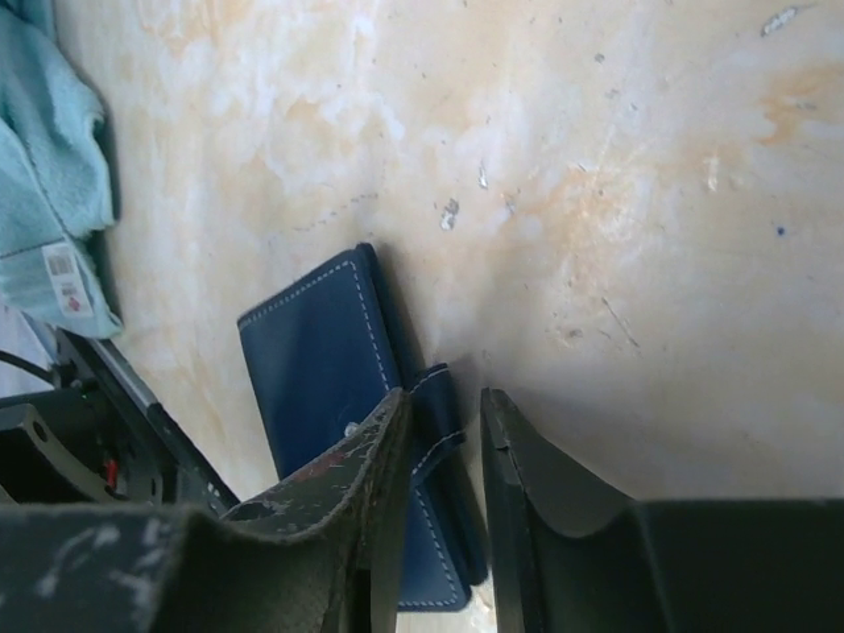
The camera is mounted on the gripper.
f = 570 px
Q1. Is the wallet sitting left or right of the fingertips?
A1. left

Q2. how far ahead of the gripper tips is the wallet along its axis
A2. 0.027 m

